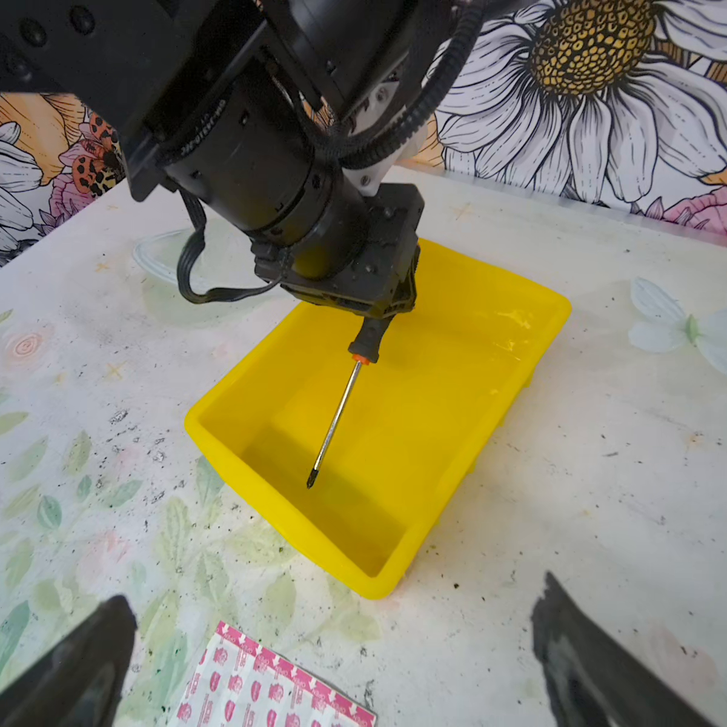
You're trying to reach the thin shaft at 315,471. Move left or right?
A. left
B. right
A
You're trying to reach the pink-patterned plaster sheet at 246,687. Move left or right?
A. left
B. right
A
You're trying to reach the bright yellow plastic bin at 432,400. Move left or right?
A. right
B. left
A
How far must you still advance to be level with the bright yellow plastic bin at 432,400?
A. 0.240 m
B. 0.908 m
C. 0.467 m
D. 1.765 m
A
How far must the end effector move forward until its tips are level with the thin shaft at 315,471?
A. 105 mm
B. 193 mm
B
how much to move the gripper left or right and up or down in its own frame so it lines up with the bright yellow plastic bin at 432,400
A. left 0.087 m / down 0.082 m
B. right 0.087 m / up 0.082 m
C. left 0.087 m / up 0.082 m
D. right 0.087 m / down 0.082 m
D
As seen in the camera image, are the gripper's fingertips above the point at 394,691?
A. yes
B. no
A
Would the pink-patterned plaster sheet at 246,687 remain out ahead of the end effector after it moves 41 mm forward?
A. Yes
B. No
A
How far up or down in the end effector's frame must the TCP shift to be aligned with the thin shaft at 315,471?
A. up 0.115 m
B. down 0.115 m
B
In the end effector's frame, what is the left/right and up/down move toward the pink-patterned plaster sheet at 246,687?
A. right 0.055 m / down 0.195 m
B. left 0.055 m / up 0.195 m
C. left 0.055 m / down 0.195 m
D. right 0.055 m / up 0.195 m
C
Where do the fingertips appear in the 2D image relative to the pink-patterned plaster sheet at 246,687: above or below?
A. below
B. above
B
